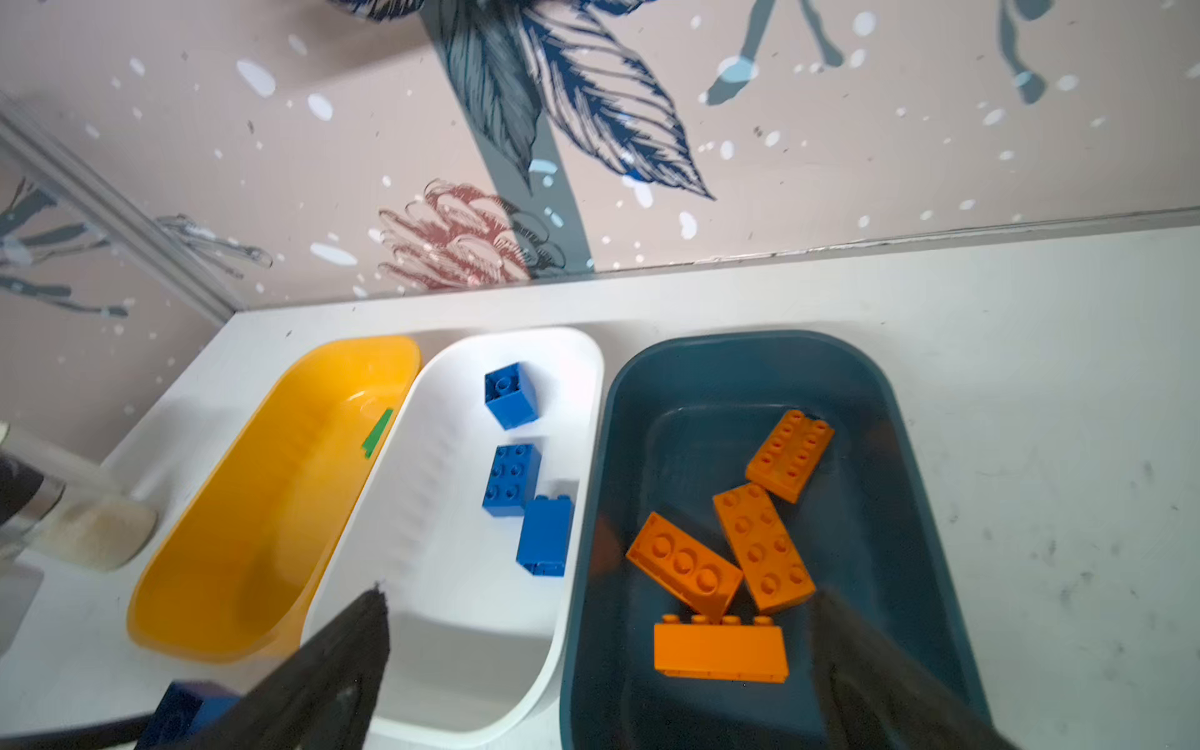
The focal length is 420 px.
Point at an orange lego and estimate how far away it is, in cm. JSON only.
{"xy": [677, 560], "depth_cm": 25.9}
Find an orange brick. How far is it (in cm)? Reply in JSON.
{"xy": [781, 467], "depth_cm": 26.1}
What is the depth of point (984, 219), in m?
0.376
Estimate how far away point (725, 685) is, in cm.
22.5
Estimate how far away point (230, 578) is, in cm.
34.9
